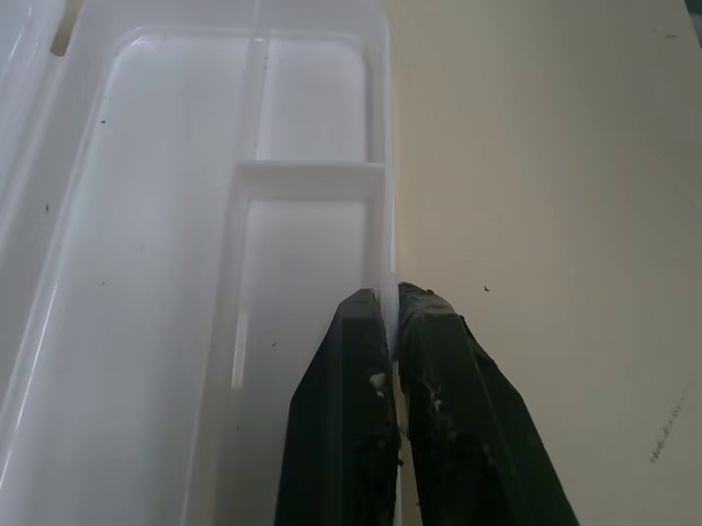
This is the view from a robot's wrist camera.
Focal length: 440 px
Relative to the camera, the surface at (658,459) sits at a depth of 104 millimetres.
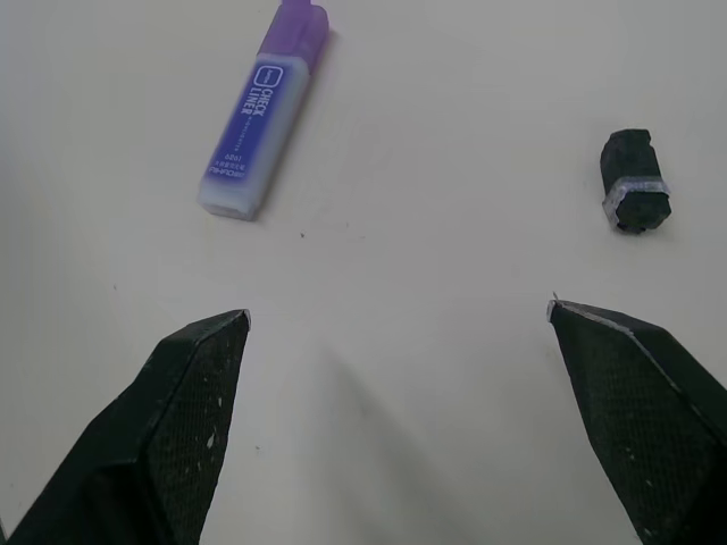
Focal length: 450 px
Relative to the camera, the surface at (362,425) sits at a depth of 148 millimetres.
